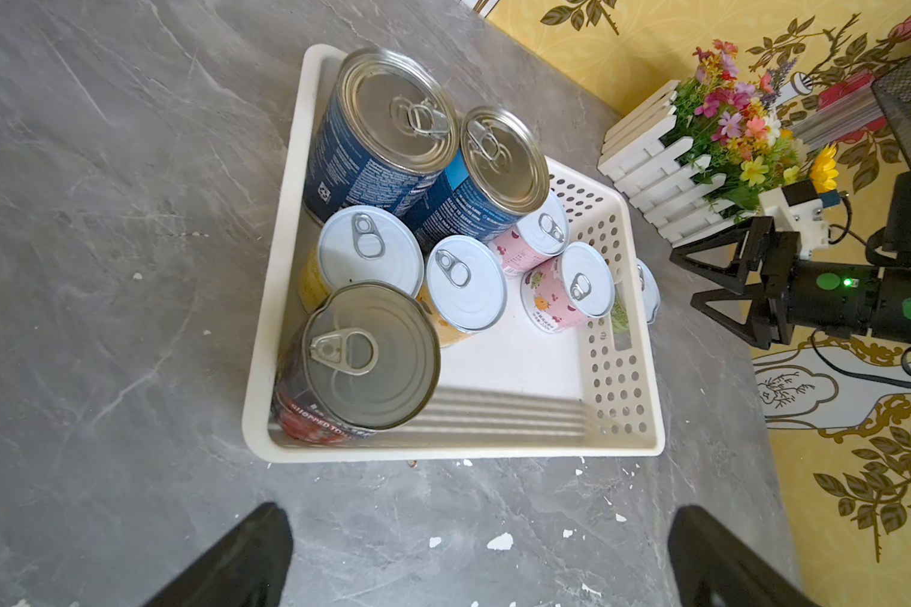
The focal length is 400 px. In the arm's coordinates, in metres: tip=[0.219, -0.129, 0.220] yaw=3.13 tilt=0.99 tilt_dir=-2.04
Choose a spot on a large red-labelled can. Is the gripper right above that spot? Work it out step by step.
Large red-labelled can: pixel (360, 357)
Spot straight below the gripper: (289, 491)
Gap right in the image ≈ 0.004 m
Gap up in the image ≈ 0.062 m
Image right, in the arm's axes = (cos(yaw), sin(yaw)) = (cos(3.13), sin(3.13)) = (-1.000, 0.012)
Image up, in the arm's axes = (-sin(yaw), cos(yaw)) = (-0.012, -1.000)
Move = gap right * image right + gap up * image up = 0.004 * (-1.000, 0.012) + 0.062 * (-0.012, -1.000) = (-0.005, -0.062) m
Goal = tip + move = (0.219, -0.129) + (-0.005, -0.062) = (0.214, -0.191) m
Length of the move = sqrt((-0.005)^2 + (-0.062)^2) = 0.062 m
Lined up (within 0.02 m)? 0.062 >= 0.02, so no
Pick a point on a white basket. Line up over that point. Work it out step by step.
White basket: pixel (456, 449)
Spot straight below the gripper: (289, 491)
Gap right in the image ≈ 0.077 m
Gap up in the image ≈ 0.023 m
Image right, in the arm's axes = (cos(yaw), sin(yaw)) = (cos(3.13), sin(3.13)) = (-1.000, 0.012)
Image up, in the arm's axes = (-sin(yaw), cos(yaw)) = (-0.012, -1.000)
Move = gap right * image right + gap up * image up = 0.077 * (-1.000, 0.012) + 0.023 * (-0.012, -1.000) = (-0.077, -0.022) m
Goal = tip + move = (0.219, -0.129) + (-0.077, -0.022) = (0.142, -0.151) m
Length of the move = sqrt((-0.077)^2 + (-0.022)^2) = 0.080 m
Lined up to begin with (within 0.02 m)? 0.080 >= 0.02, so no
